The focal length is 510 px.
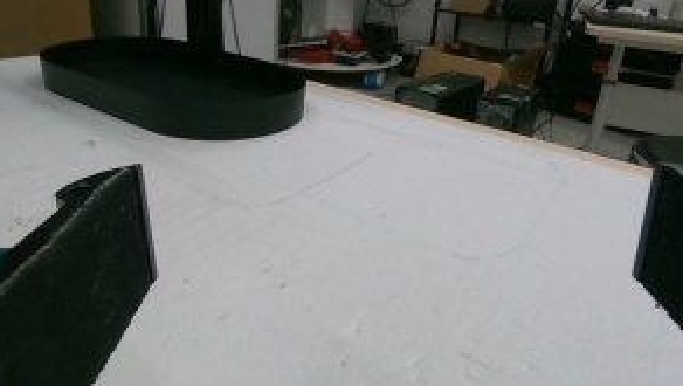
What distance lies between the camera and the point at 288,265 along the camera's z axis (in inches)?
9.89

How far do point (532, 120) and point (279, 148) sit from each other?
1.66 m

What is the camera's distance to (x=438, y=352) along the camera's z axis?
205mm

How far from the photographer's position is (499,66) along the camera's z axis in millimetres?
2417

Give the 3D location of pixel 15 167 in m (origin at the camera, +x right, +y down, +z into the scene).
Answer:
(-0.213, -0.017, 0.328)

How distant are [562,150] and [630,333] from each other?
0.744 feet

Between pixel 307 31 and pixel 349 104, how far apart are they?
116.99 inches

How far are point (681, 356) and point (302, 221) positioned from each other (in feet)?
0.61

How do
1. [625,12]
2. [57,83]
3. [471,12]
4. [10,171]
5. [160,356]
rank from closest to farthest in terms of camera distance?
[160,356], [10,171], [57,83], [625,12], [471,12]

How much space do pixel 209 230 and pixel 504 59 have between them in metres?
2.70

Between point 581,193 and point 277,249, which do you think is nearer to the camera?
point 277,249

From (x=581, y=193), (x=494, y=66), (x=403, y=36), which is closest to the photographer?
(x=581, y=193)

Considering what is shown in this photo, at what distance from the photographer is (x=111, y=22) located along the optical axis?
2.29 metres

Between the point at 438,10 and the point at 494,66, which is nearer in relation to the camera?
the point at 494,66

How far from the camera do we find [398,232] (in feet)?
0.94

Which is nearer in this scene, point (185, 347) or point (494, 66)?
point (185, 347)

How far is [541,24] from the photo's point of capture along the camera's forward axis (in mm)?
2864

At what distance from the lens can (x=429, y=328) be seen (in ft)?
0.71

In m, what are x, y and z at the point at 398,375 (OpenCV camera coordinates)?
(0.021, 0.068, 0.193)

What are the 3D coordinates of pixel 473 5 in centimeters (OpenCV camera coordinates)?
(81.5, -115.6, 307.3)

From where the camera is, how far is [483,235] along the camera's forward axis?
0.29 meters

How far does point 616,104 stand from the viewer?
1.68 meters

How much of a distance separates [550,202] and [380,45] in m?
3.16
